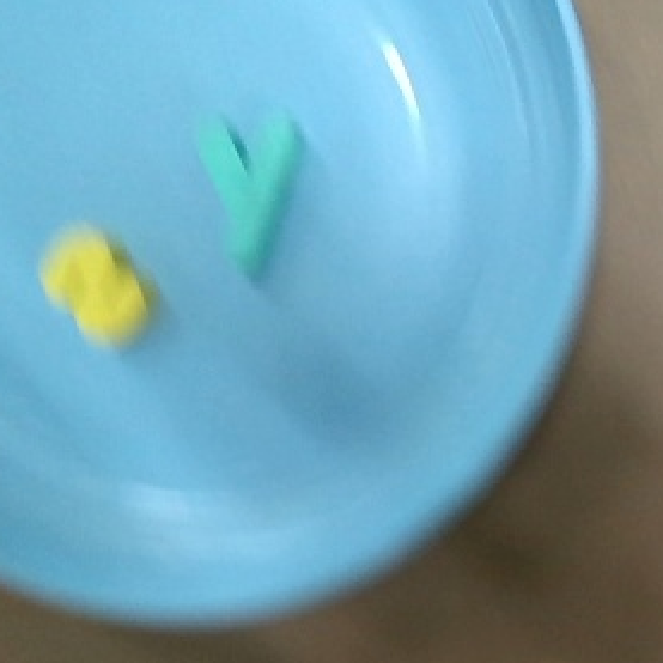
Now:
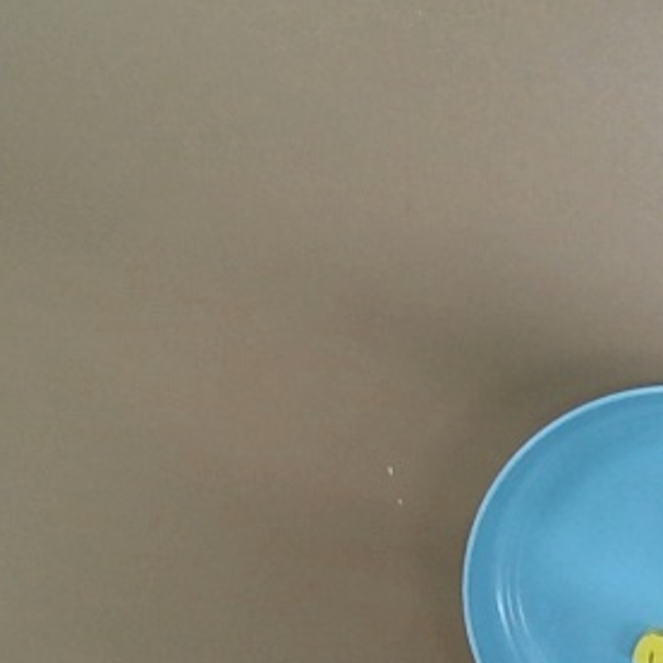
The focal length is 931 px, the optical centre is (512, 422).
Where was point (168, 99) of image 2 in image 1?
out of view
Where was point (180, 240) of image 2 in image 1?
out of view
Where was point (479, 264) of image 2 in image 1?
out of view
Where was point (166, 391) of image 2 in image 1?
out of view
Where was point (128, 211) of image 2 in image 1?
out of view
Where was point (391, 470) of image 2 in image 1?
out of view
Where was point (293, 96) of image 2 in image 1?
out of view
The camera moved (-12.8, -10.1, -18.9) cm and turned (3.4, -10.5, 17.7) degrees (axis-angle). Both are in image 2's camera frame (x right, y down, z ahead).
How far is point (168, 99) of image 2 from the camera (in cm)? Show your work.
Match in image 1: out of view, so can't triangulate
Depth by eye ≈ 44.7 cm
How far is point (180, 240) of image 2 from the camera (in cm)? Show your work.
Match in image 1: out of view, so can't triangulate
Depth by eye ≈ 45.8 cm
